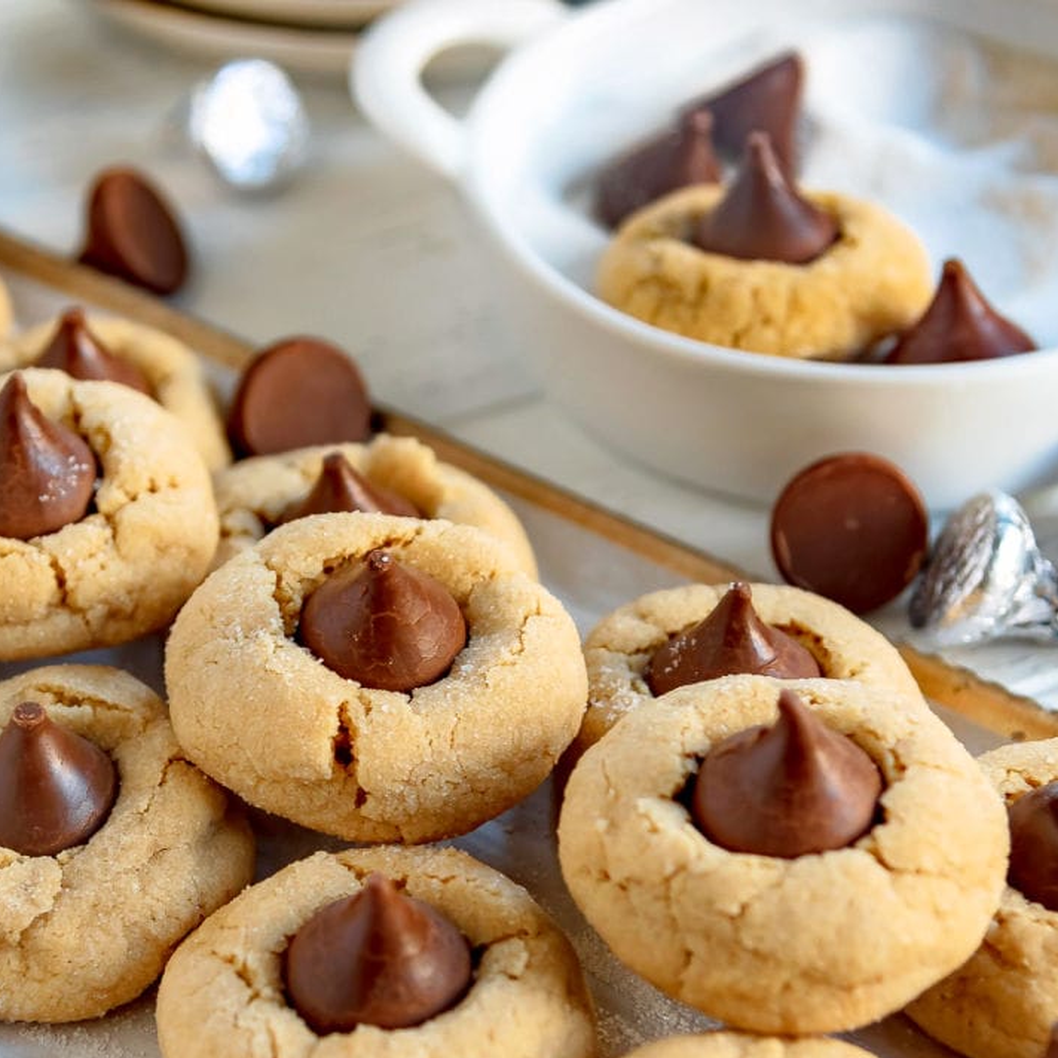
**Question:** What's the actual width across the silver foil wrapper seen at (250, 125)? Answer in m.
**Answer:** approximately 0.023 m

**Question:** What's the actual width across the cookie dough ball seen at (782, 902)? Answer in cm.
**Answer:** approximately 4.8 cm

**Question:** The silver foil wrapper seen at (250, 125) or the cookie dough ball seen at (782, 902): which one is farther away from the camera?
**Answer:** the silver foil wrapper

